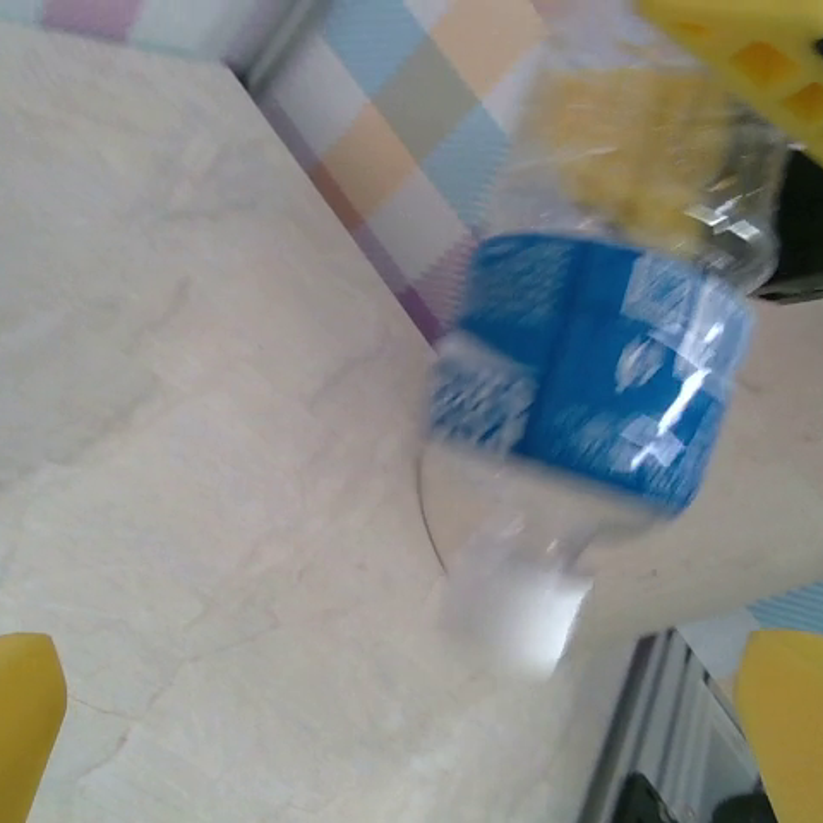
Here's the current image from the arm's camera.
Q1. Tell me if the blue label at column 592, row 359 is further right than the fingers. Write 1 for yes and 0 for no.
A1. 1

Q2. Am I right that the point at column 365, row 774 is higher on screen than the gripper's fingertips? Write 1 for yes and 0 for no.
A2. 0

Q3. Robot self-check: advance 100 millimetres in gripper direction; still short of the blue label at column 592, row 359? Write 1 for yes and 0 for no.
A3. 0

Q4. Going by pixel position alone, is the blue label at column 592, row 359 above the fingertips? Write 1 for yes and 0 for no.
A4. 1

